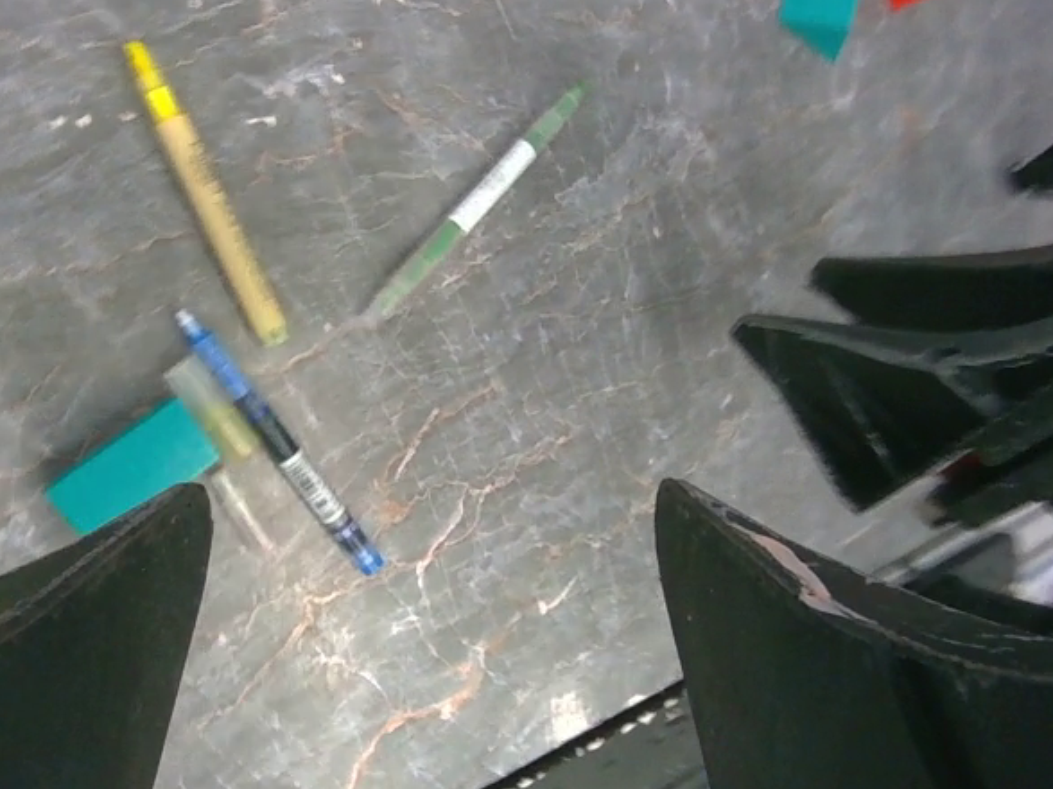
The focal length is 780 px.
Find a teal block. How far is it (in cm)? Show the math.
Pixel: (160, 456)
Endpoints: (67, 521), (200, 426)
Span in the image = sqrt((200 - 67)^2 + (521 - 426)^2) = 163 px
Physical span ≈ 4.9 cm
Depth = focal length * physical span / span in the image = 780 * 4.9 / 163 = 23.4 cm
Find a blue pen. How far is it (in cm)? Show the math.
Pixel: (307, 483)
Endpoints: (179, 310), (376, 573)
Span in the image = sqrt((376 - 179)^2 + (573 - 310)^2) = 329 px
Physical span ≈ 12.1 cm
Depth = focal length * physical span / span in the image = 780 * 12.1 / 329 = 28.7 cm
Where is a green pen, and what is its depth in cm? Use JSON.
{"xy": [456, 226], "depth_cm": 31.0}
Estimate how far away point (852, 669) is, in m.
0.077
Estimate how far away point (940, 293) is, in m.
0.275
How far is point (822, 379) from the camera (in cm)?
26.3
